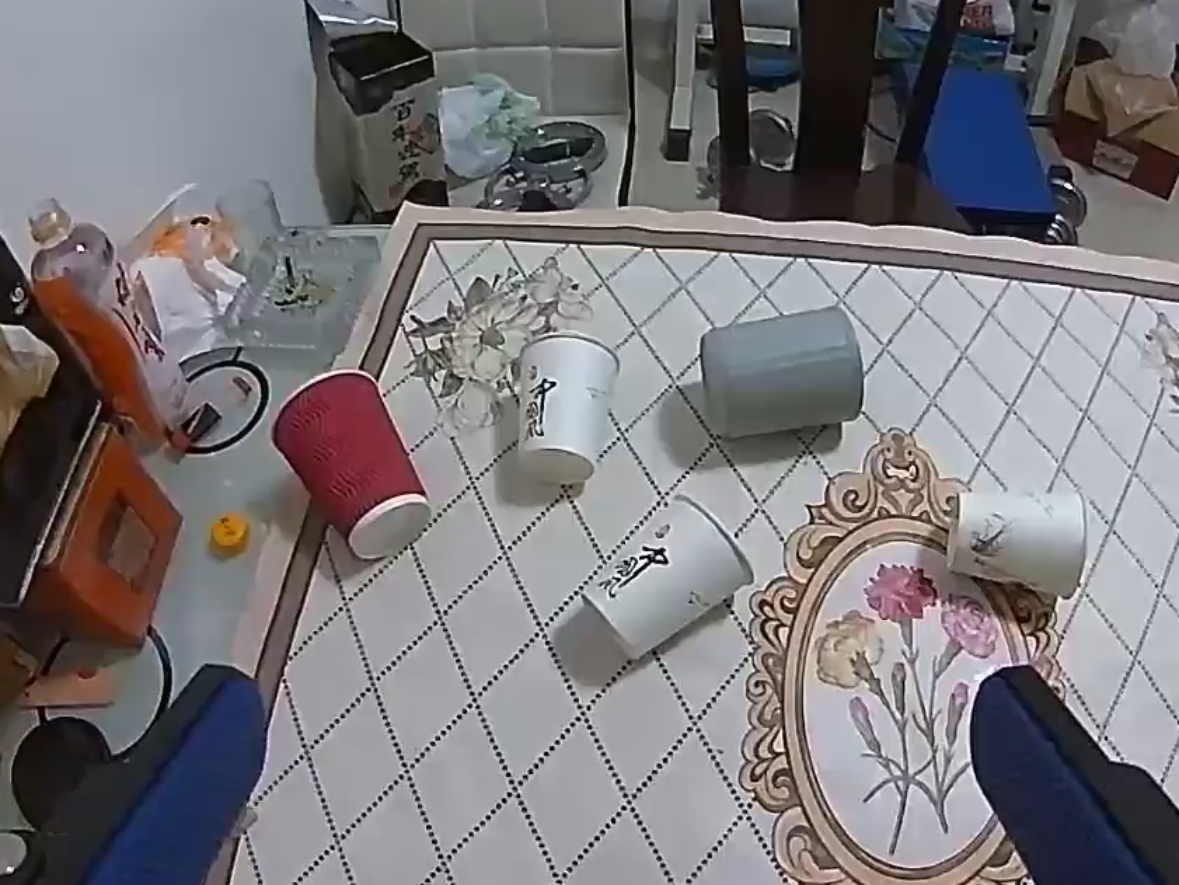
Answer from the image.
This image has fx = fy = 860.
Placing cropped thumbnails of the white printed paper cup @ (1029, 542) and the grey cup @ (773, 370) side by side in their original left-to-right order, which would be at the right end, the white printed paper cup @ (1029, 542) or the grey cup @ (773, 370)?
The white printed paper cup.

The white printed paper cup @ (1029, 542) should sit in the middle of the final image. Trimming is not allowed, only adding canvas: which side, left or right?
Right.

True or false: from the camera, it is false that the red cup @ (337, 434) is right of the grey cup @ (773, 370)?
True.

